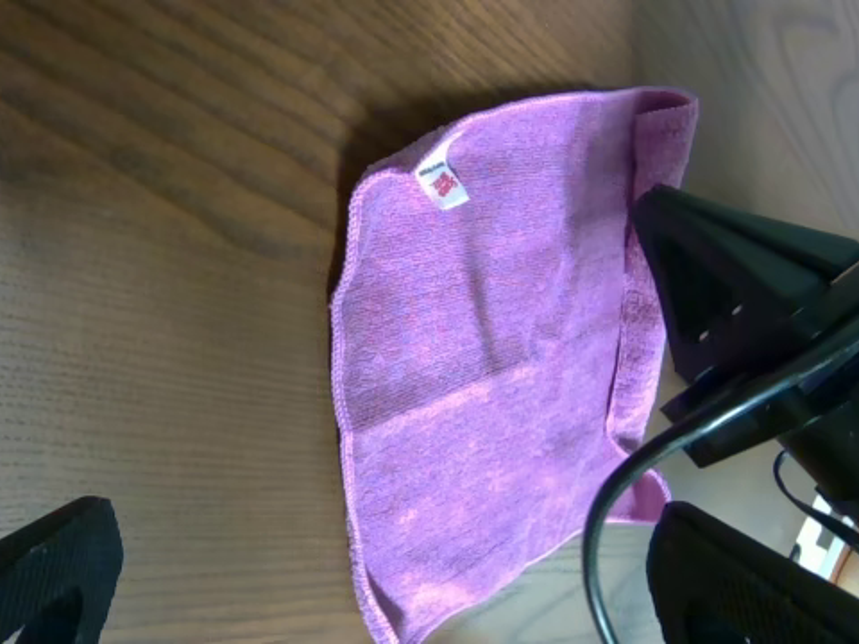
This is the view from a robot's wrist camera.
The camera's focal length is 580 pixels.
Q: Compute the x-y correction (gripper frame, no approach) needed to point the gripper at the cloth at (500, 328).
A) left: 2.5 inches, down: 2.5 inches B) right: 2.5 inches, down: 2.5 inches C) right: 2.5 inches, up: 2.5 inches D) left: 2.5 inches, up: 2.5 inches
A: B) right: 2.5 inches, down: 2.5 inches
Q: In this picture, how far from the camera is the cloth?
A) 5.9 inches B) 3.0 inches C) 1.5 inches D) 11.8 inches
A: D) 11.8 inches
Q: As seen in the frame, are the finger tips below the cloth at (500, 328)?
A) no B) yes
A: B) yes
